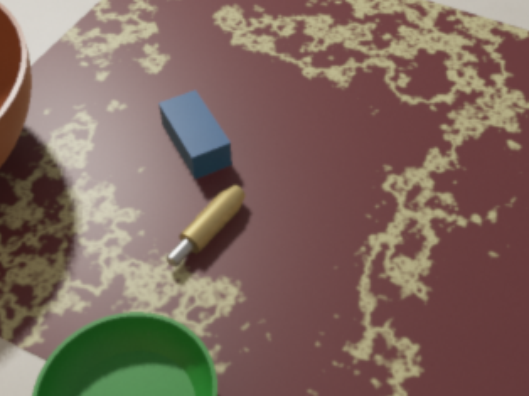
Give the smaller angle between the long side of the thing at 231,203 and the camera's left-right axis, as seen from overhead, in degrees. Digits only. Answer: 53
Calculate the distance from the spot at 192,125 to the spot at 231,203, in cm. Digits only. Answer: 4.2
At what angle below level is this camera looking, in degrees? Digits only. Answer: 51
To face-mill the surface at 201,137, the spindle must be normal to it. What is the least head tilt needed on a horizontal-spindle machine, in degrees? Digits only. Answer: 90
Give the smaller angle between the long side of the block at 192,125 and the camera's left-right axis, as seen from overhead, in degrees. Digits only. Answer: 63
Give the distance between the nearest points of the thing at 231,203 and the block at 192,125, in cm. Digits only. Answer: 1.6
